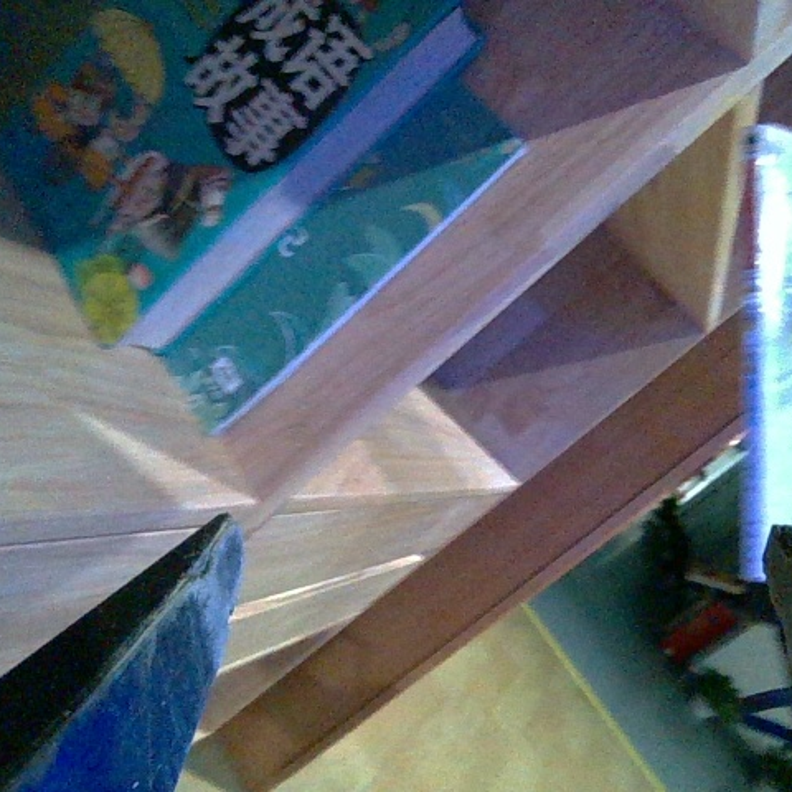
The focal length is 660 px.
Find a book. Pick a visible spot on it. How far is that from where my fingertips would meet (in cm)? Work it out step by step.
Where the fingertips would meet: pixel (501, 544), depth ≈ 10.2 cm
Book: pixel (449, 149), depth ≈ 33.6 cm
Forward = object depth − fingertip depth = 33.6 − 10.2 = 23.4 cm
Right of the fingertips ≈ -0.6 cm
Down from the fingertips ≈ -15.2 cm
Total distance = √(forward² + right² + down²) = √(23.4² + (-0.6)² + (-15.2)²) = 27.9 cm
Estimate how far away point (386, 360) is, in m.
0.339
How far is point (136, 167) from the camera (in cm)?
34.8
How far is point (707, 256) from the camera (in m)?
0.608
